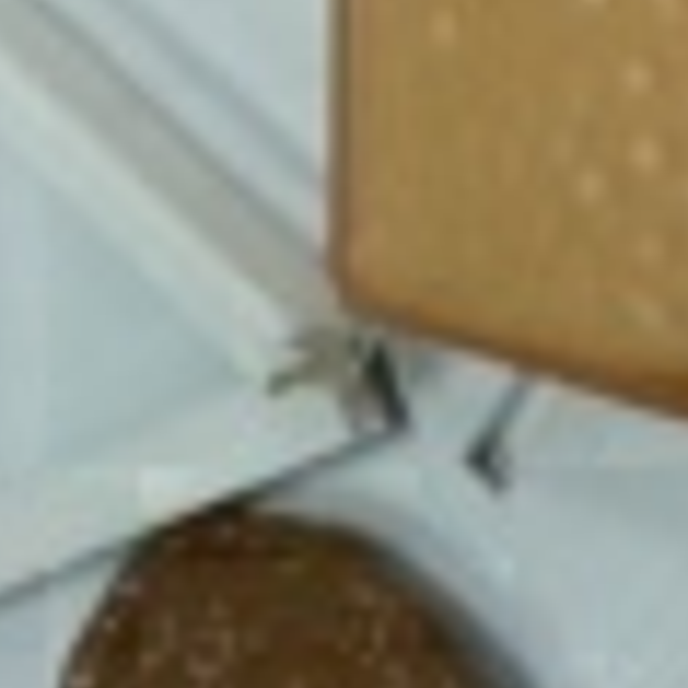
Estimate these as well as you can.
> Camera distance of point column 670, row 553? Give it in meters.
0.163 m
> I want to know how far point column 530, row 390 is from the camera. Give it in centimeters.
17.1 cm
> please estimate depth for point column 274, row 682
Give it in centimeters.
19.2 cm
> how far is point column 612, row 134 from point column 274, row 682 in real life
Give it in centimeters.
8.1 cm
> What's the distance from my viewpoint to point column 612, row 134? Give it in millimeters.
138 mm
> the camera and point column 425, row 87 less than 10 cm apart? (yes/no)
No
